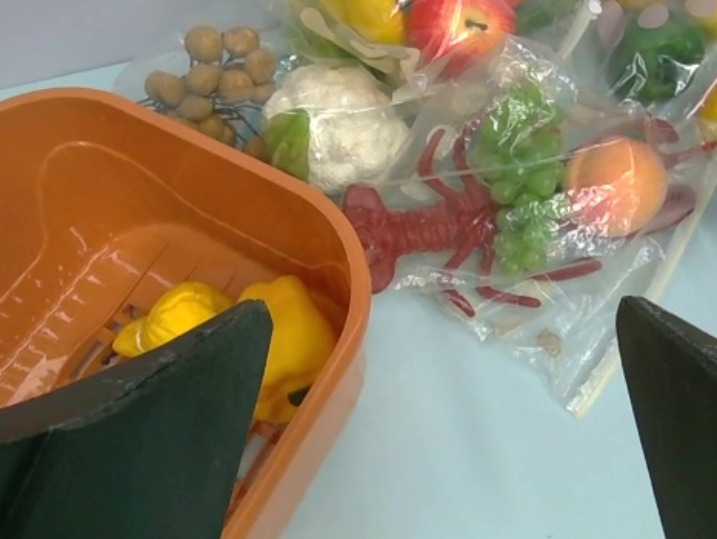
Q1. Camera view: the red lobster at 459,222 left or right of the gripper?
A1. Right.

Q2. Would a 10 centimetres advance of the TCP along its approach vector fall short of the red lobster at 459,222? True or false?
A2. True.

